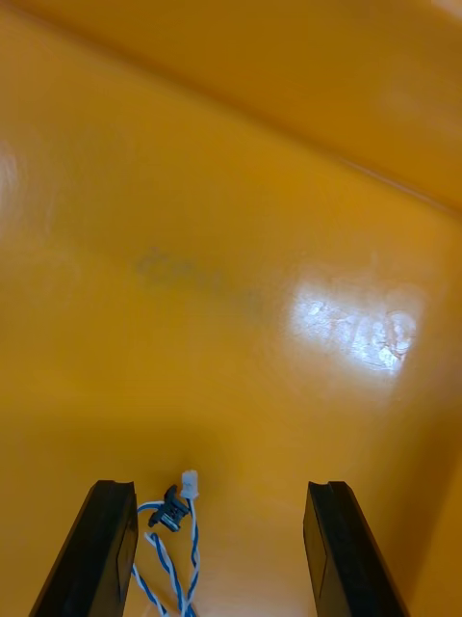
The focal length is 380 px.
Check whether the distance from the camera to point (185, 83) exceeds 230 millimetres. Format: JSON Answer: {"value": false}
Need depth of point (132, 473) from the camera. [mm] A rough figure will do. Format: JSON Answer: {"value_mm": 136}
How far away from the viewer does point (43, 394) sit in mm? A rough figure will do. Format: JSON Answer: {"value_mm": 131}
